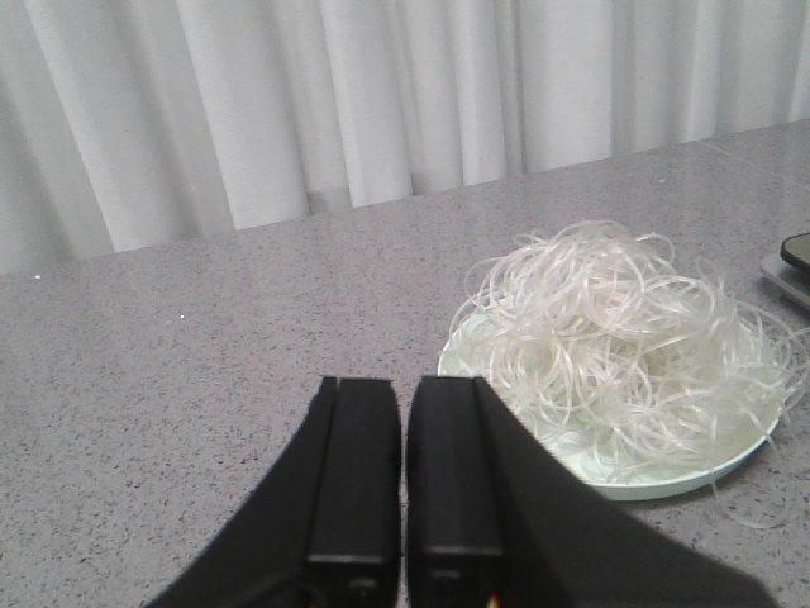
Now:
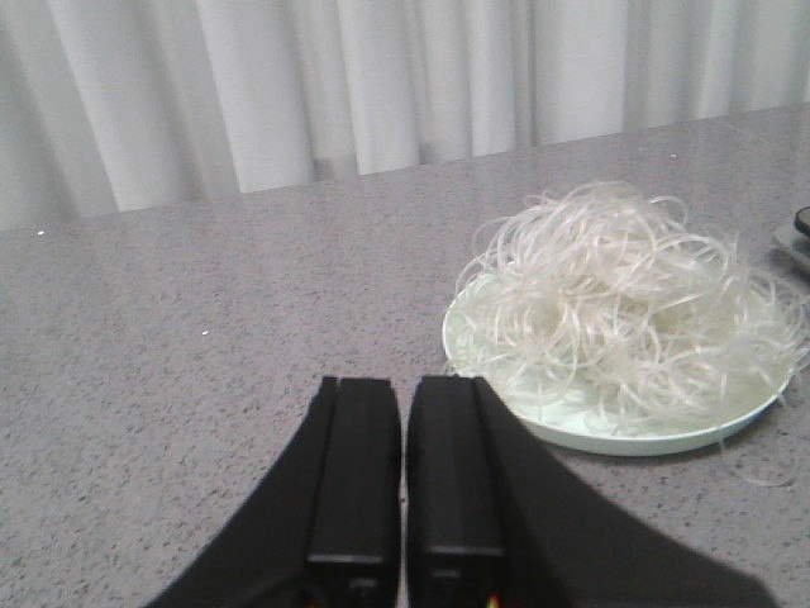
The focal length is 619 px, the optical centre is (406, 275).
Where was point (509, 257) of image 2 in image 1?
[501, 297]
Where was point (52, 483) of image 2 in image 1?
[53, 542]
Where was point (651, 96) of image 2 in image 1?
[637, 120]
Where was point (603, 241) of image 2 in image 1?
[592, 281]
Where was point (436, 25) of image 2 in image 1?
[423, 60]
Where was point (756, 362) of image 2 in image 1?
[744, 404]
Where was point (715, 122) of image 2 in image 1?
[702, 144]
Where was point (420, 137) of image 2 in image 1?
[412, 167]
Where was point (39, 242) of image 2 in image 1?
[37, 287]
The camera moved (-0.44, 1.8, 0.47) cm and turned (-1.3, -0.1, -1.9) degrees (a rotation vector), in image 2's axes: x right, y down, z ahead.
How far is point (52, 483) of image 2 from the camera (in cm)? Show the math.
Match in image 1: (53, 542)
Lens distortion: small
Corrected for the turn = (53, 542) rotated by (1.3, 0.1, 1.9) degrees = (49, 514)
Disparity in y = 514 - 483 = 31 px
Pixels from centre = 514 - 275 = 239 px
Depth = (focal length * move down - pixels from centre * move ahead) / disparity = (619 * 1.8 - 239 * 0.47) / 31 = (1114.2 - 112.33) / 31 = 1001.87 / 31 = 32.3 cm
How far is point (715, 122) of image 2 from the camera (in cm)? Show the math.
Match in image 1: (702, 144)
Lens distortion: small
Corrected for the turn = (702, 144) rotated by (1.3, 0.1, 1.9) degrees = (709, 139)
Disparity in y = 139 - 122 = 17 px
Pixels from centre = 139 - 275 = -136 px
Depth = (focal length * move down - pixels from centre * move ahead) / disparity = (619 * 1.8 - (-136) * 0.47) / 17 = (1114.2 - (-63.92)) / 17 = 1178.12 / 17 = 69.3 cm
